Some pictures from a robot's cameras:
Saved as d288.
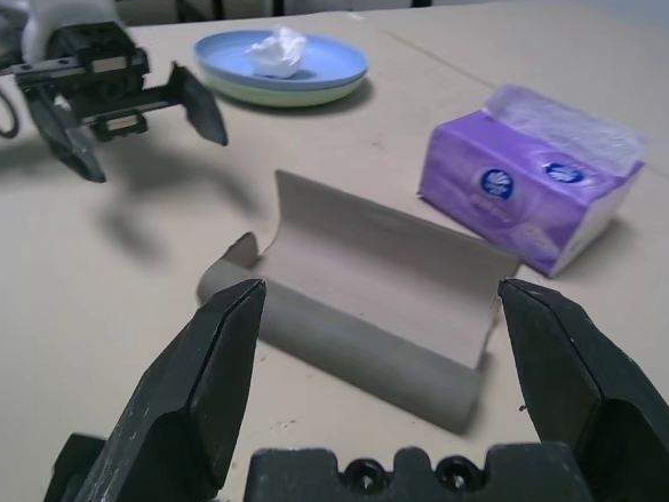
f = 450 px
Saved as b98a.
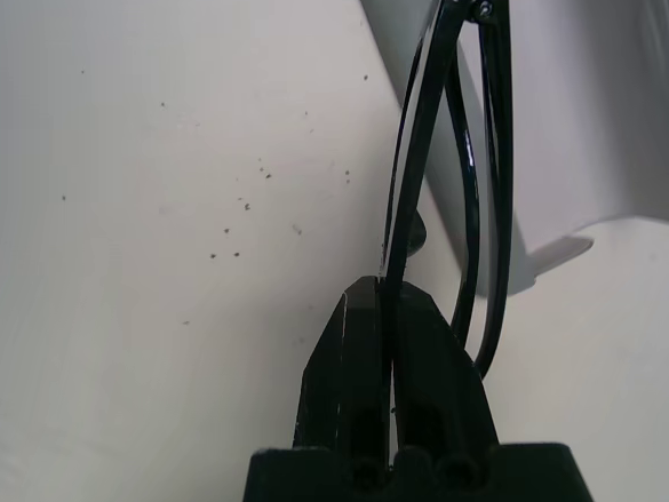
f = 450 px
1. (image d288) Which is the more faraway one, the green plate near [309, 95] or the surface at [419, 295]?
the green plate near [309, 95]
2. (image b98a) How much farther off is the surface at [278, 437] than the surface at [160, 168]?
35 mm
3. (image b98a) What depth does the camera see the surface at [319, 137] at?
192 mm
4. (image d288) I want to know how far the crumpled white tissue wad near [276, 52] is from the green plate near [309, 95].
79 mm
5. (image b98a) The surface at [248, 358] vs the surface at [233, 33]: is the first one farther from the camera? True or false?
true
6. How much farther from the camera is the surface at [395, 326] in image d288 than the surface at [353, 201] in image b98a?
62 mm
